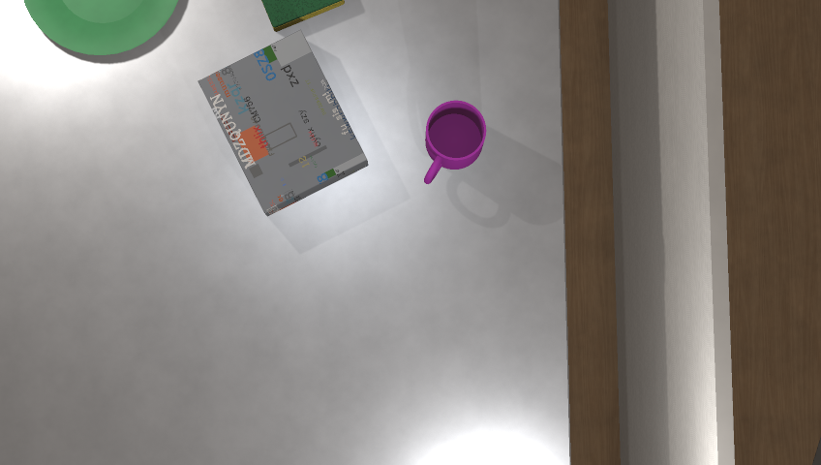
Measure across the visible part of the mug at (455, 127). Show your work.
Real span: about 9.1 cm
Edges: (454, 168), (456, 100)
Span in pixels = sqrt((456 - 454)^2 + (168 - 100)^2) = 68 px
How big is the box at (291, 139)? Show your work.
Real span: about 20.5 cm
Edges: (249, 55), (317, 190)
Span in pixels = sqrt((317 - 249)^2 + (190 - 55)^2) = 151 px
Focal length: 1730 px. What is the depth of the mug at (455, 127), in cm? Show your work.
Distance from the camera = focal length * real span / span in pixels = 1730 * 9.1 / 68 = 231.5 cm
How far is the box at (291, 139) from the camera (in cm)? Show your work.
Distance from the camera = focal length * real span / span in pixels = 1730 * 20.5 / 151 = 234.9 cm
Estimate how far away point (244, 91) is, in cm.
232.8
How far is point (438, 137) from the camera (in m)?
2.380
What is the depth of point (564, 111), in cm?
310.0
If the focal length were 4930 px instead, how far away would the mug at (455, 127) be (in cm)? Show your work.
Distance from the camera = focal length * real span / span in pixels = 4930 * 9.1 / 68 = 659.8 cm
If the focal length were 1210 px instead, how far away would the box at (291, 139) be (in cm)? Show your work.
Distance from the camera = focal length * real span / span in pixels = 1210 * 20.5 / 151 = 164.3 cm
